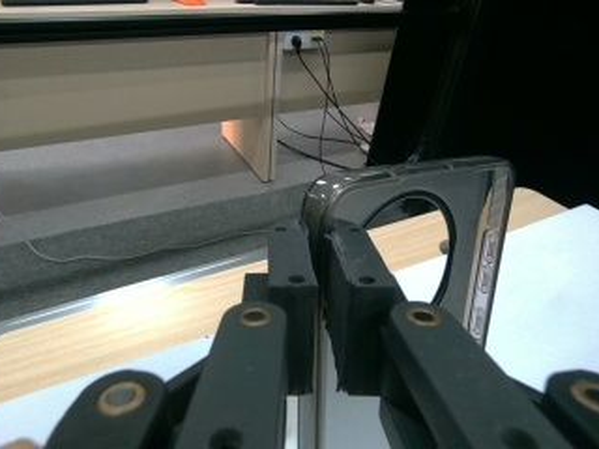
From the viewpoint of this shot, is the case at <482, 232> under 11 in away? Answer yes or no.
yes

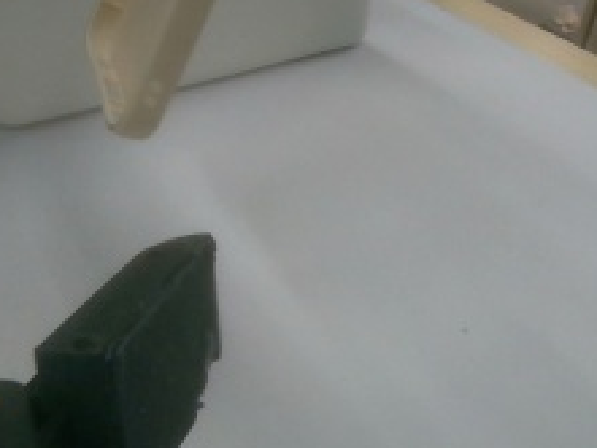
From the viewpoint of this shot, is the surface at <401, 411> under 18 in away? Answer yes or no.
yes

